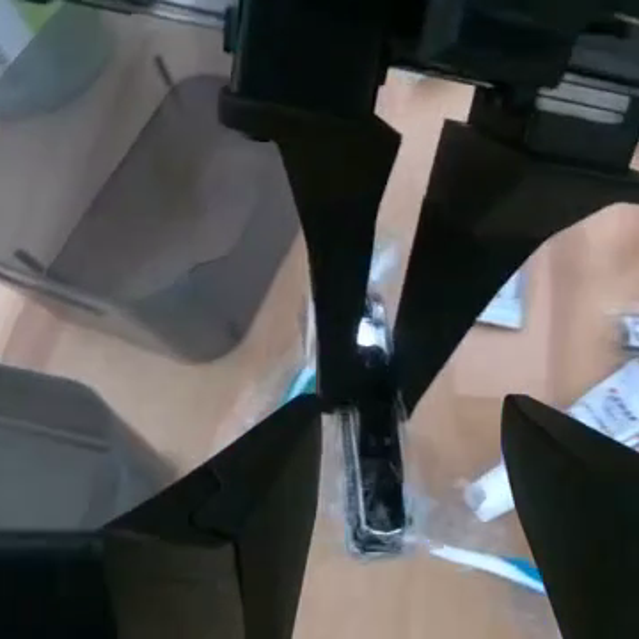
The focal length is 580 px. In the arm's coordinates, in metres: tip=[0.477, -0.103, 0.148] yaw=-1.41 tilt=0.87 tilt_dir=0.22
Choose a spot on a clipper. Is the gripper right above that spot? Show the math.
Clipper: at (373, 426)
Spot straight below the gripper: (416, 451)
Error right in the picture ≈ -0.009 m
Error up in the picture ≈ 0.006 m
Picture right, in the arm's axes = (cos(yaw), sin(yaw)) = (cos(-1.41), sin(-1.41)) = (0.160, -0.987)
Picture up, in the arm's axes = (-sin(yaw), cos(yaw)) = (0.987, 0.160)
Move = error right × picture right + error up × picture up = -0.009 × (0.160, -0.987) + 0.006 × (0.987, 0.160) = (0.004, 0.010) m
Target = tip + move = (0.477, -0.103) + (0.004, 0.010) = (0.481, -0.093) m
Distance to move = √(0.004² + 0.010²) = 0.011 m
Lined up (within 0.02 m)? 0.011 < 0.02, so yes
